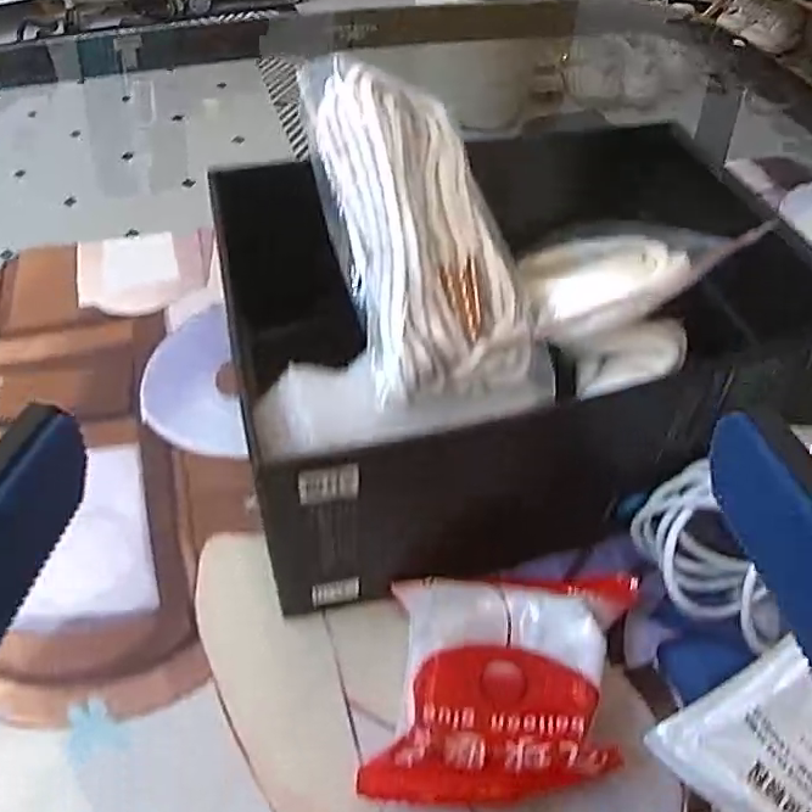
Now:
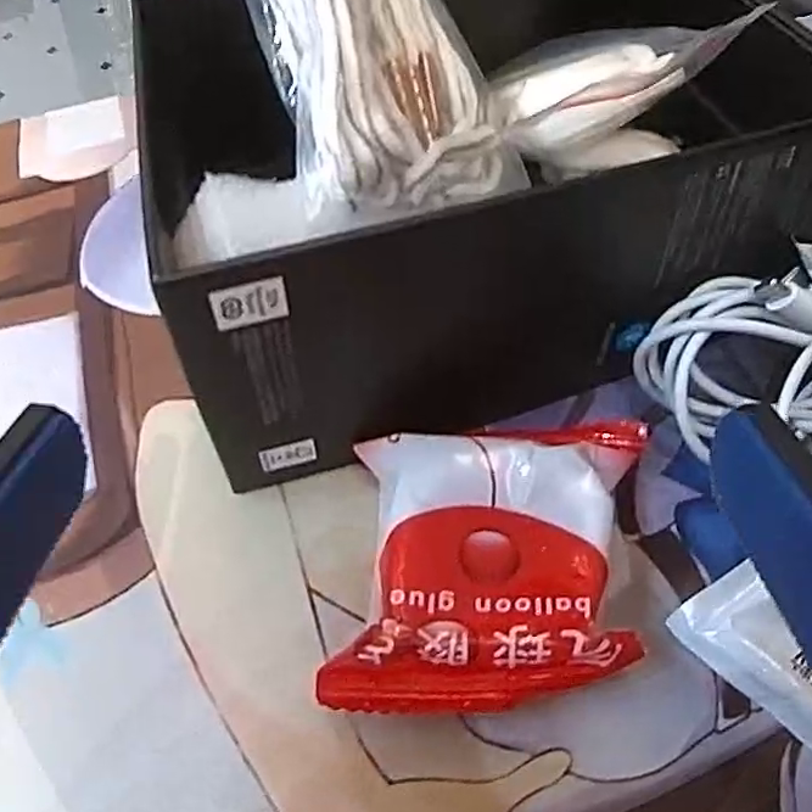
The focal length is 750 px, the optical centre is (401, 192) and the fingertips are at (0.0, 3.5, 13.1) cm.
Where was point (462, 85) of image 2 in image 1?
[502, 286]
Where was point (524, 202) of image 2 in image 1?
[552, 410]
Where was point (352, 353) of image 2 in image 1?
[399, 513]
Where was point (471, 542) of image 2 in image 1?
[489, 671]
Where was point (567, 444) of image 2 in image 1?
[571, 594]
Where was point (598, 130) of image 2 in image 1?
[616, 325]
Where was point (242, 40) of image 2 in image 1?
[314, 233]
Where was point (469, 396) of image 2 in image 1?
[491, 547]
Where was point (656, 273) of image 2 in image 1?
[657, 453]
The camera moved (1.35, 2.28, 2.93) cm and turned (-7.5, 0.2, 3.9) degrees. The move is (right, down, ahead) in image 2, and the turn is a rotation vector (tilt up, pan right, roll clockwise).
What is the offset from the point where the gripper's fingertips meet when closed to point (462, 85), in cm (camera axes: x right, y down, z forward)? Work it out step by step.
Match in image 1: (502, 286)
Lens distortion: small
With the camera's turn undone = (502, 286) rotated by (7.5, -0.2, -3.9) degrees = (501, 180)
Shift in y = 180 - 85 = 95 px
Pixels from centre = 180 - 192 = -12 px
Depth = (focal length × move down - pixels from centre × move ahead) / shift = (750 × 2.28 - (-12) × 2.93) / 95 = (1710 - (-35.16)) / 95 = 1745.16 / 95 = 18.4 cm
Right of the camera = (x - centre x) × depth / focal length = (462 - 401) × 18.4 / 750 = 1.5 cm
Down from the camera = (y - centre y) × depth / focal length = (85 - 192) × 18.4 / 750 = -2.6 cm
Offset = (right, down, depth) - fingertips = (1.5, -2.6, 18.4) - (0.0, 3.5, 13.1) = (1.5, -6.1, 5.3) cm
Between the fingers? no
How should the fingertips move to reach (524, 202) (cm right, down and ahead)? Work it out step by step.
Match in image 1: (552, 410)
Lens distortion: too large to triangulate
Depth ≈ 13.2 cm
Right of the camera = (x - centre x) × depth / focal length = (524 - 401) × 13.2 / 750 = 2.2 cm
Down from the camera = (y - centre y) × depth / focal length = (202 - 192) × 13.2 / 750 = 0.2 cm
Offset = (right, down, depth) - fingertips = (2.2, 0.2, 13.2) - (0.0, 3.5, 13.1) = (2.2, -3.3, 0.1) cm
Between the fingers? no
